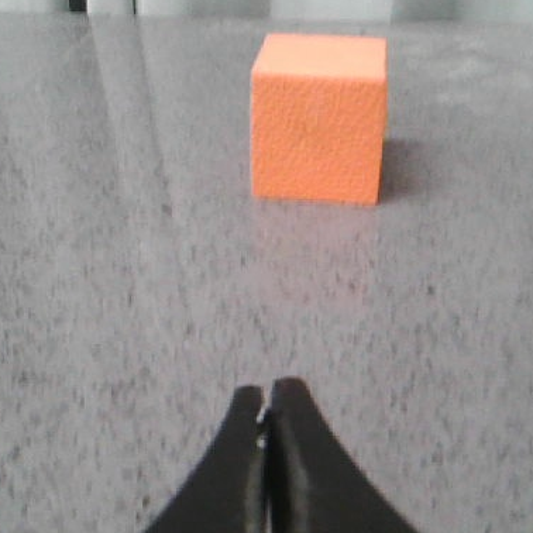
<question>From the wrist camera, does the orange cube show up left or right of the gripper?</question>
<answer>right</answer>
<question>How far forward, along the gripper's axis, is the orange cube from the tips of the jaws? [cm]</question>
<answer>roughly 20.8 cm</answer>
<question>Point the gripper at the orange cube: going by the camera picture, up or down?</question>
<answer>up</answer>
